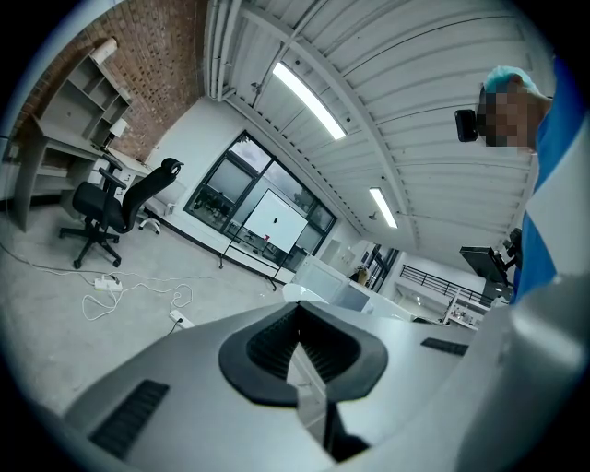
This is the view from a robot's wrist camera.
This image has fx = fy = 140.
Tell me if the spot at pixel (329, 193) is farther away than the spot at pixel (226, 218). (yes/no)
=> Yes
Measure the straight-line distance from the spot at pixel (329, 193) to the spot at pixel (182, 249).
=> 3.44 m
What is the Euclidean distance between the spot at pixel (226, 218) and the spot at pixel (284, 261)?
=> 1.70 m
